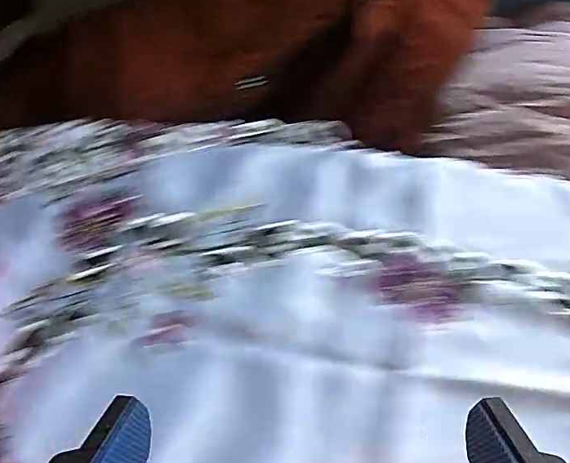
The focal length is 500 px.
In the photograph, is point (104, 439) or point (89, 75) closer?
point (104, 439)

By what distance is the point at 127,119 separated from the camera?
21.92 inches

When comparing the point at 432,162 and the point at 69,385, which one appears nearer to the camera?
the point at 69,385

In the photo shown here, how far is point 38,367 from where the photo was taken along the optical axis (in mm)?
247

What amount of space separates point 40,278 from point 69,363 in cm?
8.2

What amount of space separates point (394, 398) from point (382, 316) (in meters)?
0.053

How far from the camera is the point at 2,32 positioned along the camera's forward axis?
0.852 m

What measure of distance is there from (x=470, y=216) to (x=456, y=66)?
11.97 inches

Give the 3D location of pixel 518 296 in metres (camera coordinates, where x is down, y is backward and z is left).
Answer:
(0.039, -0.284, -0.144)

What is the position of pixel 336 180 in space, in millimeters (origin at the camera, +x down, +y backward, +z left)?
(-38, -372, -38)

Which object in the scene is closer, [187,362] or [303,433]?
[303,433]

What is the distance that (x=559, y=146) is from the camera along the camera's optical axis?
44.8 cm

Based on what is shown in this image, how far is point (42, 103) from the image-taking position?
69.7cm

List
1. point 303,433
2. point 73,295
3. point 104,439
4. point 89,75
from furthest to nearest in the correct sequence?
point 89,75, point 73,295, point 303,433, point 104,439

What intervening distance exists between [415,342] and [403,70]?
1.248 feet

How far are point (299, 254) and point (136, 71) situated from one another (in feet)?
1.413

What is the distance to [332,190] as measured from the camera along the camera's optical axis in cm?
36.2

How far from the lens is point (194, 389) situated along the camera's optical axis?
0.796 feet

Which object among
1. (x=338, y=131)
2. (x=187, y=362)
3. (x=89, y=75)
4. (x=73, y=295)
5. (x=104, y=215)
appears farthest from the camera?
(x=89, y=75)

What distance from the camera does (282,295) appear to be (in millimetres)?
290

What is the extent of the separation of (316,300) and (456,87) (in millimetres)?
385

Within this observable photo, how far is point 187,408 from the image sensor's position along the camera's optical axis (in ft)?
0.769

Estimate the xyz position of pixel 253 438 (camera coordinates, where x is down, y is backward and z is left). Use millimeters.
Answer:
(97, -223, 16)
